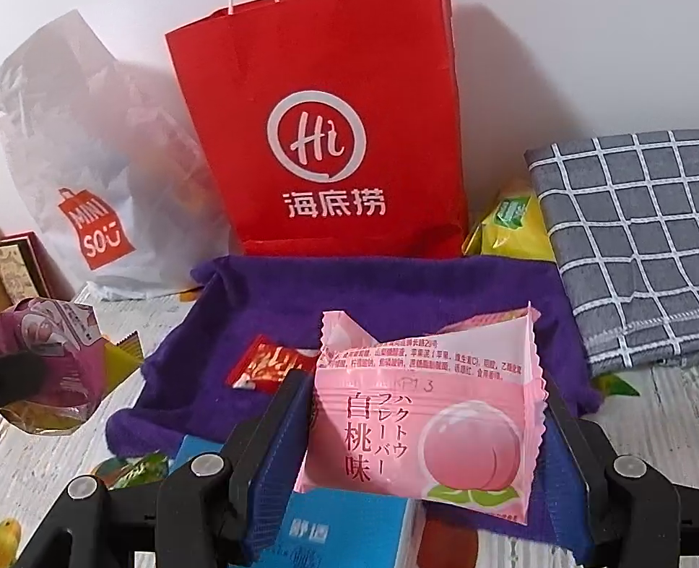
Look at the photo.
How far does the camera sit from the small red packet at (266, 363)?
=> 35.1 centimetres.
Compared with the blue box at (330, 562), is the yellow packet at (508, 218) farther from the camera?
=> Yes.
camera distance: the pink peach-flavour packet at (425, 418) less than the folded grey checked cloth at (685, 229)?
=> Yes.
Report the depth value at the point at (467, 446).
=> 9.1 centimetres.
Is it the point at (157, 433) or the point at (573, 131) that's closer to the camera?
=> The point at (157, 433).
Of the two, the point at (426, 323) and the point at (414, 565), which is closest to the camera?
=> The point at (414, 565).
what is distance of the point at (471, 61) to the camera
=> 38.3 centimetres.
